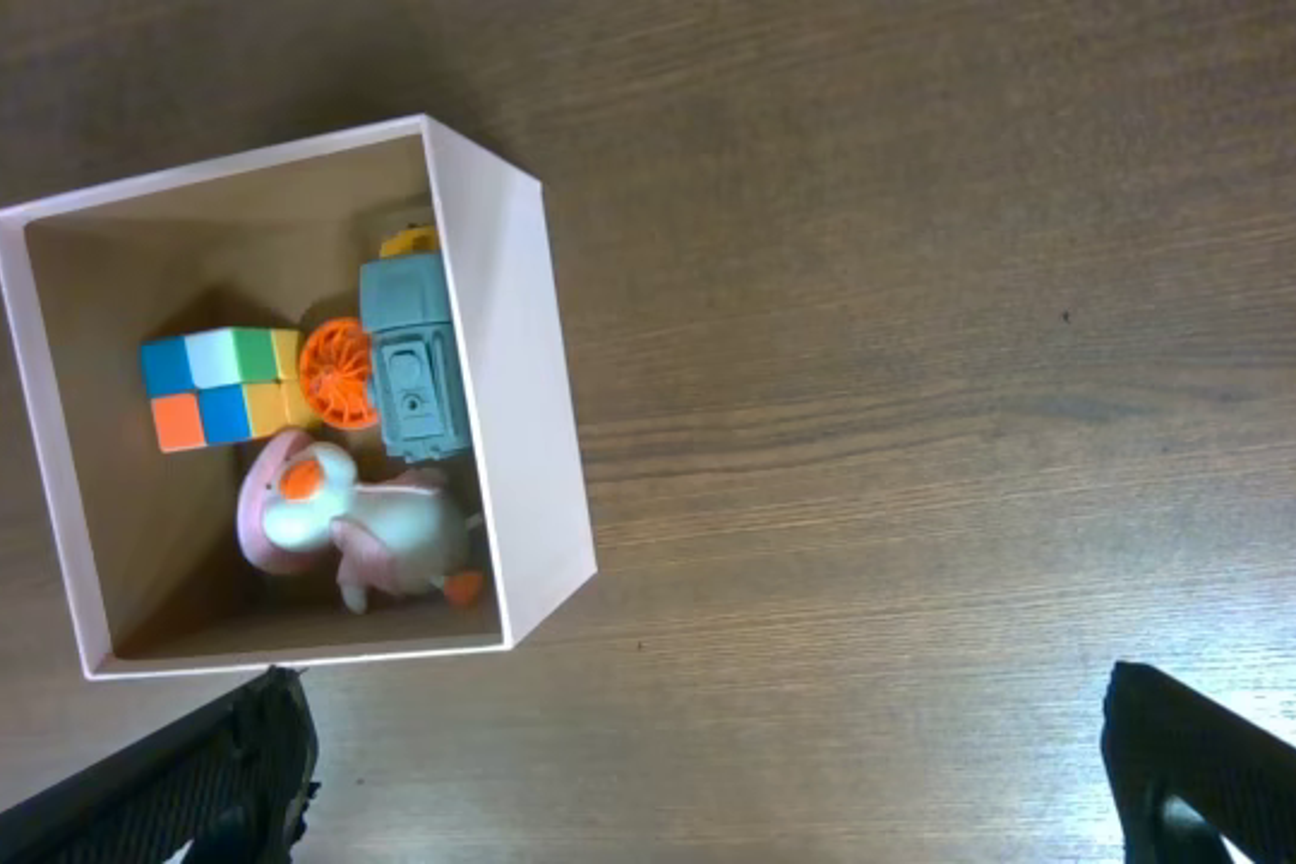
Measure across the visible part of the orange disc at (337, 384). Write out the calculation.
Real size ≈ 5.0 cm
Edge pixels: (330, 321), (342, 428)
Apparent size = √((342 − 330)² + (428 − 321)²) = 108 px
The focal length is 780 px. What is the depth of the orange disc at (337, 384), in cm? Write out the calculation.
Depth = focal length × real size / apparent size = 780 × 5.0 / 108 = 36.1 cm
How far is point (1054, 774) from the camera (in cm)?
34.3
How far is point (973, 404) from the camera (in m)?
0.336
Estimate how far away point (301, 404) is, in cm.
37.1
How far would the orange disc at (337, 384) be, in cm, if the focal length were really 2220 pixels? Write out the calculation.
Depth = focal length × real size / apparent size = 2220 × 5.0 / 108 = 102.8 cm
